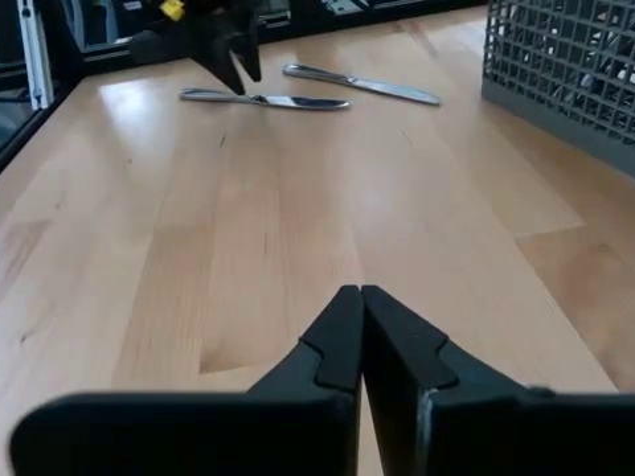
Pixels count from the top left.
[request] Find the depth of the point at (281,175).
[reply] 35.4 cm
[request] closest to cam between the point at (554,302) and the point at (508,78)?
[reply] the point at (554,302)
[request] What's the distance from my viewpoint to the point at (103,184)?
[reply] 39.0 cm
